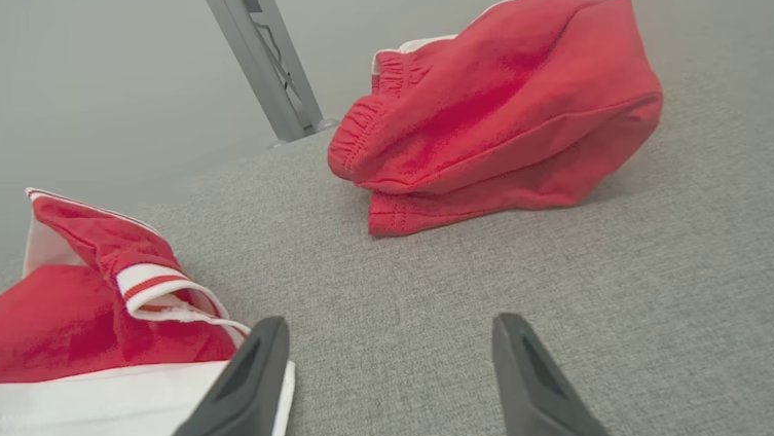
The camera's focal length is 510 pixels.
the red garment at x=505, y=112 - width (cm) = 8.3
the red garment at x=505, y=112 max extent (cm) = 13.1
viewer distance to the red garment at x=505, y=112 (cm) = 20.3
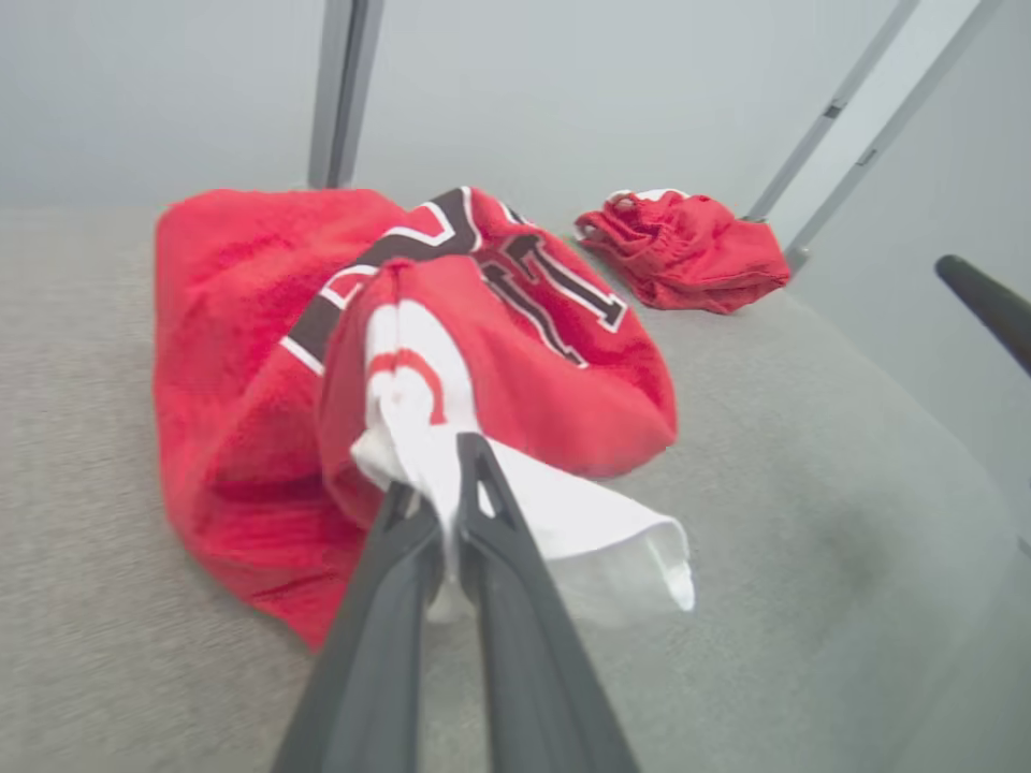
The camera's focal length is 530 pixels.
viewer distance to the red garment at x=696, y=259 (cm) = 43.7
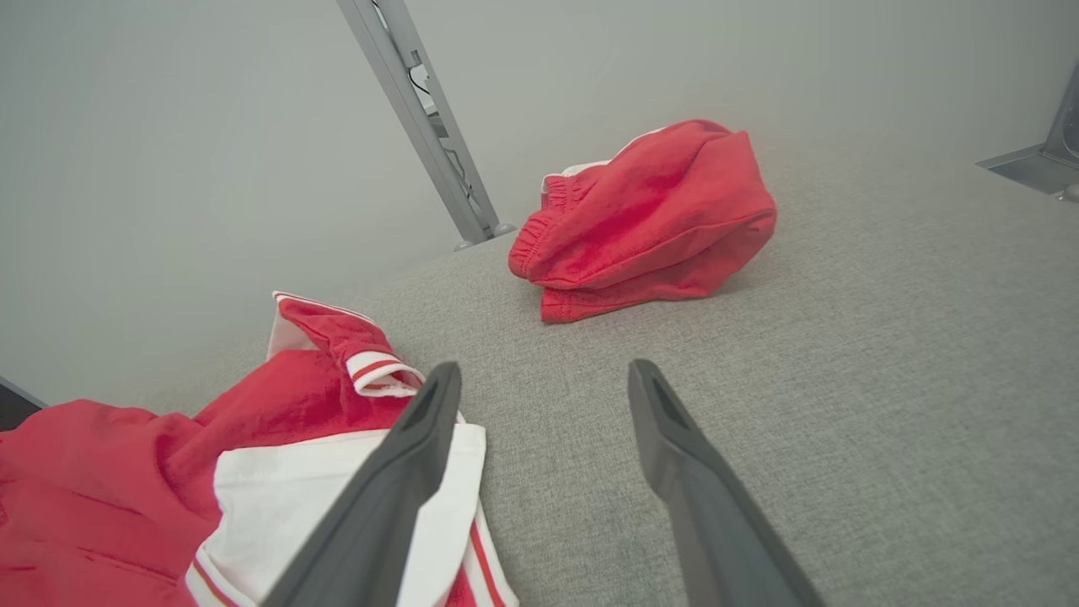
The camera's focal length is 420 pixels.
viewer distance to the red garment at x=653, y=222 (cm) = 21.0
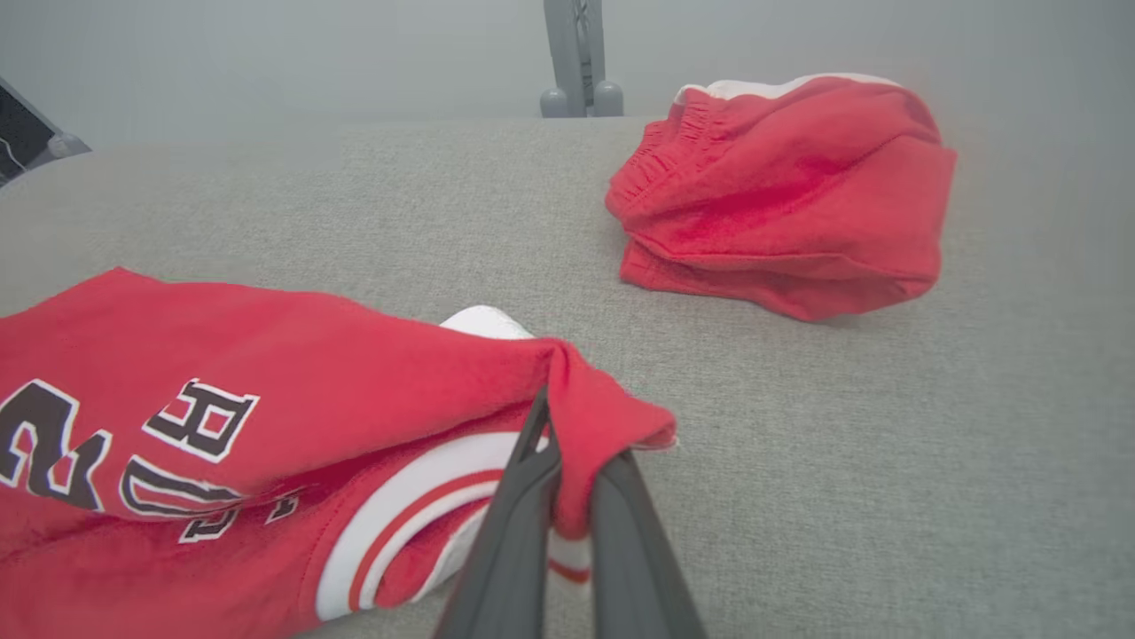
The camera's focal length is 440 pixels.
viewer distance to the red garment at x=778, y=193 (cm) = 19.2
